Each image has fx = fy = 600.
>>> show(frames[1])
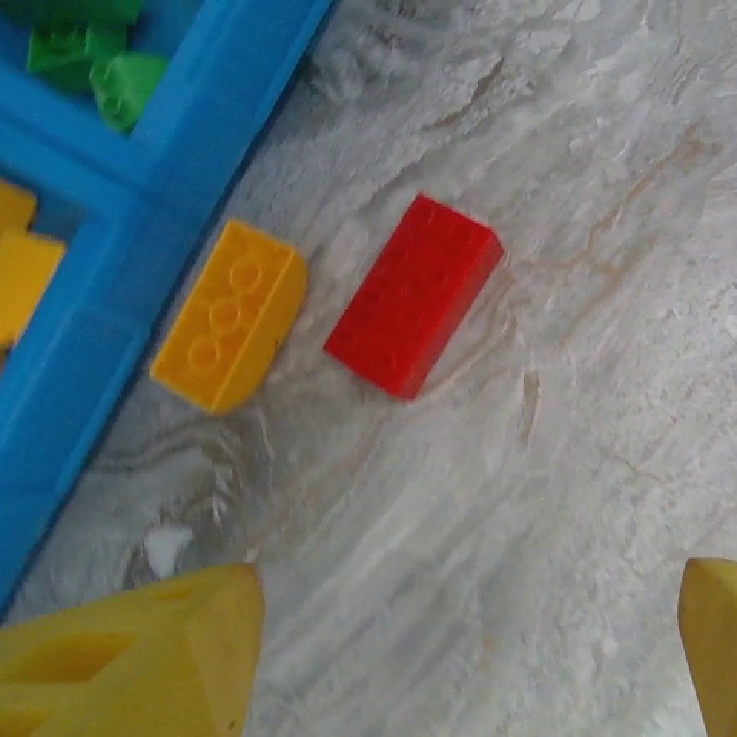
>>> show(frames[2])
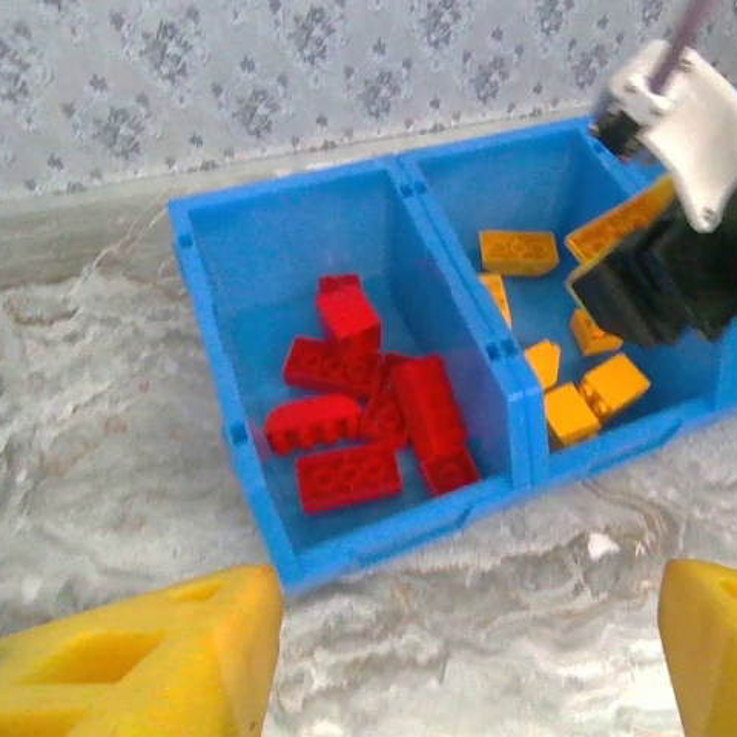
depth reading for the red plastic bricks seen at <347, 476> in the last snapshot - 15 inches
